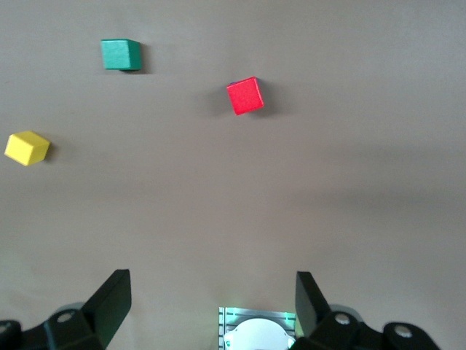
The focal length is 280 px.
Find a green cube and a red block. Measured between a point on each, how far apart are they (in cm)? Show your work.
Green cube: at (120, 54), depth ≈ 49.6 cm
Red block: at (245, 95), depth ≈ 48.5 cm
Difference across the image ≈ 23.4 cm
Depth difference = 49.6 − 48.5 = 1.1 cm
Total distance = √(difference across the image² + depth difference²) = √(23.4² + 1.1²) = 23.4 cm
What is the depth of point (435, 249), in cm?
61.4
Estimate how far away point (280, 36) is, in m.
0.509
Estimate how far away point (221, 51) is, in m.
0.526
